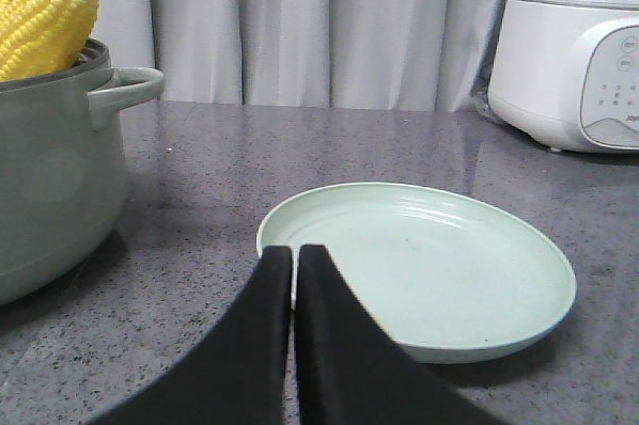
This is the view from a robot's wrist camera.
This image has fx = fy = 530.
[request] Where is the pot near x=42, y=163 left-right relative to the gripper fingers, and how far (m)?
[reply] 0.133 m to the left
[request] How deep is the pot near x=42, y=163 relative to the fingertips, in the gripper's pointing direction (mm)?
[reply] 161 mm
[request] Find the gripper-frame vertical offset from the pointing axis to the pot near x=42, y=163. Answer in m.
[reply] 0.035 m down
